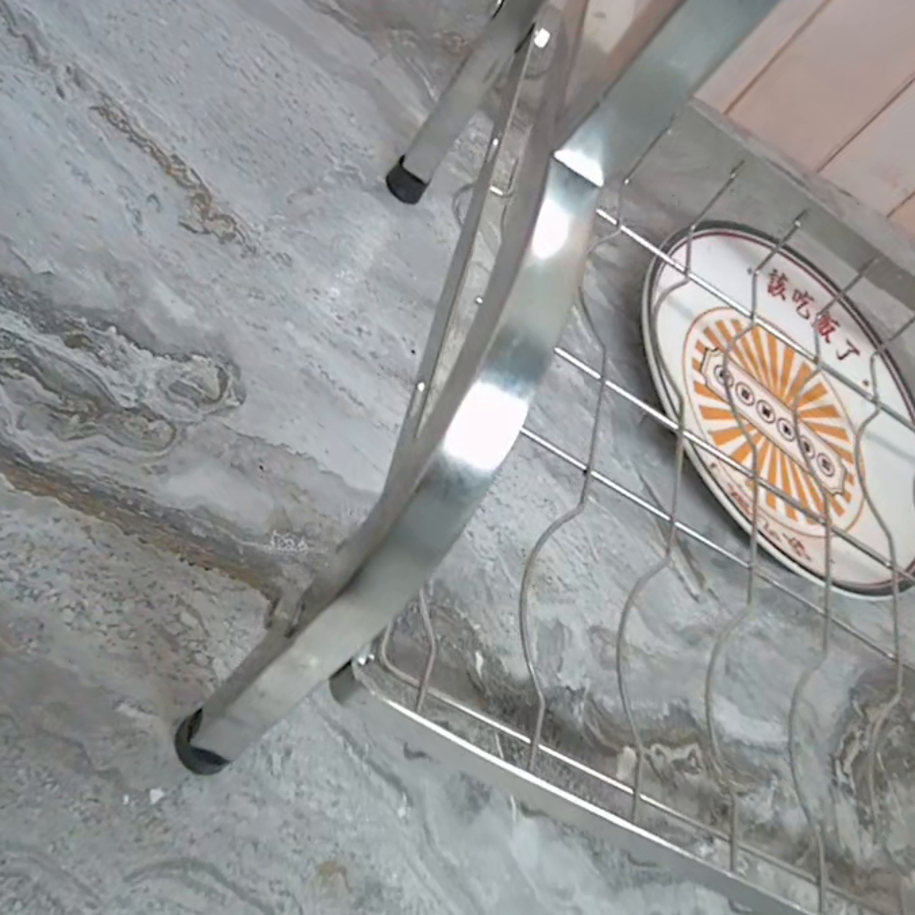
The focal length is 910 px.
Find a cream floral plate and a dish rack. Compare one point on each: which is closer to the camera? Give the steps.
Cream floral plate: pixel (776, 377), depth ≈ 43.1 cm
Dish rack: pixel (767, 731), depth ≈ 34.4 cm
Comparison: 34.4 < 43.1
Closer: dish rack
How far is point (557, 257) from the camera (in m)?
0.153
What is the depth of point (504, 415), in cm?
14.9
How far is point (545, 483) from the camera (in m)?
0.341
